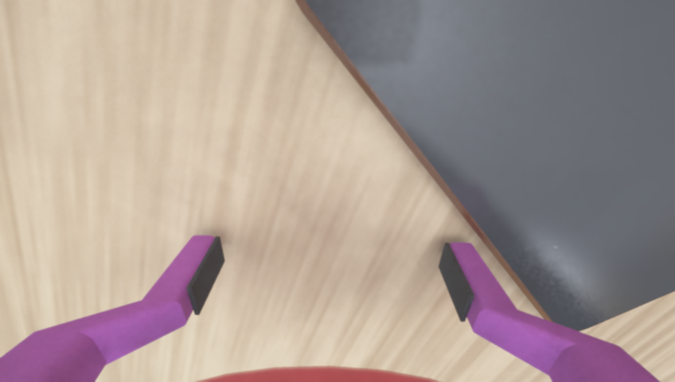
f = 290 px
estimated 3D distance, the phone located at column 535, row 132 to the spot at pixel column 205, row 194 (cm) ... 9.7
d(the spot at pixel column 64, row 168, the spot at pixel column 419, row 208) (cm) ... 11.3
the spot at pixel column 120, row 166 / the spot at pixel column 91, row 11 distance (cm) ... 4.2
